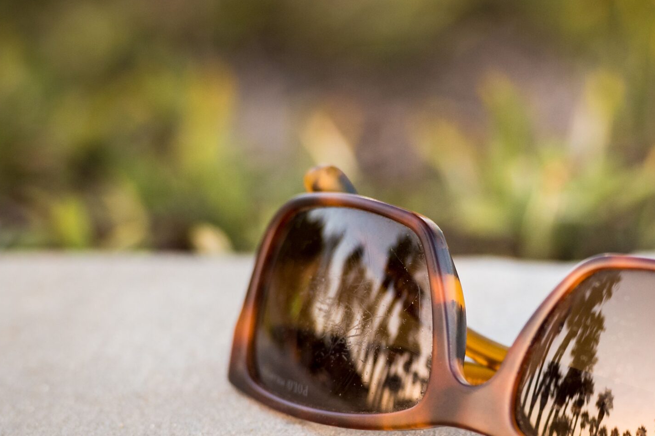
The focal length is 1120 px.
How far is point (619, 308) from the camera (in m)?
0.22
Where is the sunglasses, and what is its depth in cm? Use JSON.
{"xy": [567, 368], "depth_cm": 22.6}
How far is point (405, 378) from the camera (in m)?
0.24
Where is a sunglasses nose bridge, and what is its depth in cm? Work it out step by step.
Pixel: (475, 407)
Endpoints: (433, 406), (511, 409)
Span in the image = sqrt((511 - 433)^2 + (409 - 406)^2) = 78 px
Real span: about 1.6 cm
Depth = focal length * real span / span in the image = 1120 * 1.6 / 78 = 23.0 cm
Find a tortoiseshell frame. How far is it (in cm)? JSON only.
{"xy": [500, 387], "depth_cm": 22.6}
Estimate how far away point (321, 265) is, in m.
0.26
